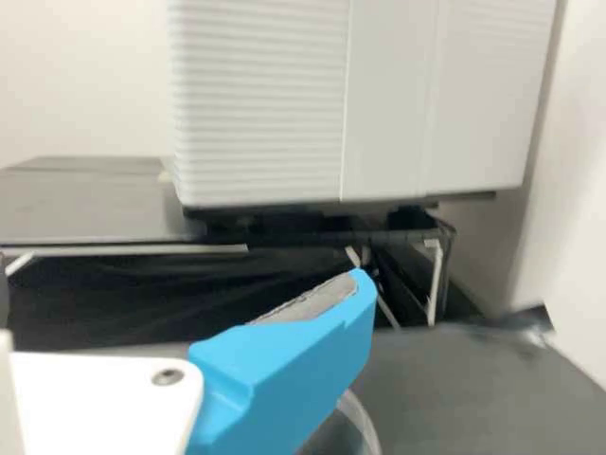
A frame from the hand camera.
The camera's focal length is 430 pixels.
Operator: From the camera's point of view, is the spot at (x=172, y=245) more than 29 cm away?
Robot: Yes.
